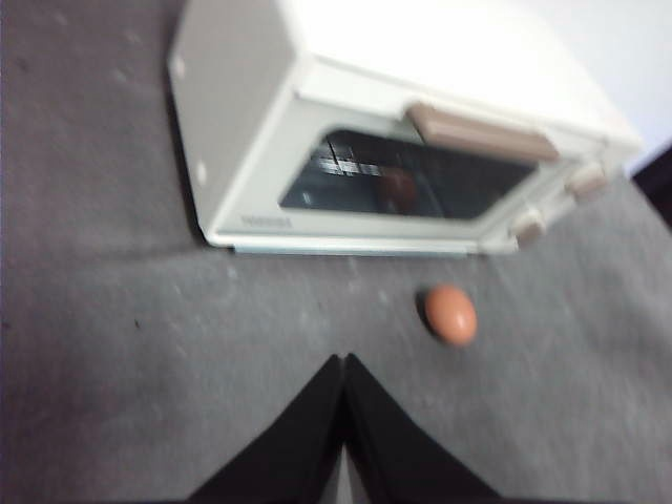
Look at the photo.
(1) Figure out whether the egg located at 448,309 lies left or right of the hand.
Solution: right
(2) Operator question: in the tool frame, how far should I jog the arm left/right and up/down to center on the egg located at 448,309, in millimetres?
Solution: right 98, down 136
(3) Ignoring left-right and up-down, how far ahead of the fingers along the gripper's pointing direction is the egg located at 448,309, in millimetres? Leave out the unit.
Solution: 297
